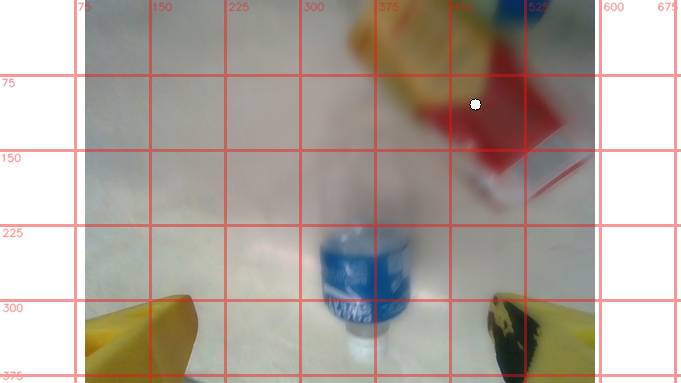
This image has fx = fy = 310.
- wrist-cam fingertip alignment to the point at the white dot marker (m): right 0.070, up 0.043
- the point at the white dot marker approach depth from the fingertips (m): 0.096
